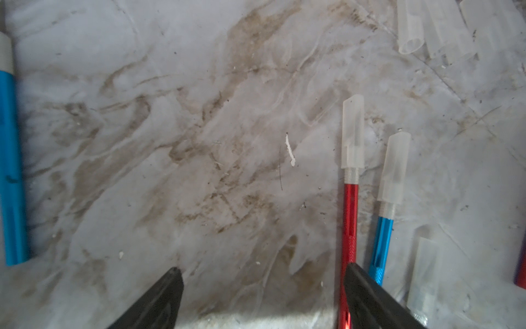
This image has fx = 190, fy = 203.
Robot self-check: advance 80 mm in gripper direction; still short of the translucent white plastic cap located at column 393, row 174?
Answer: nope
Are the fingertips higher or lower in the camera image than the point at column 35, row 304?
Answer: higher
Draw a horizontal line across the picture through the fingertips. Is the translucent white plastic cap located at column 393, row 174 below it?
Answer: nope
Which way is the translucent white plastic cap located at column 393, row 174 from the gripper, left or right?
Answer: right
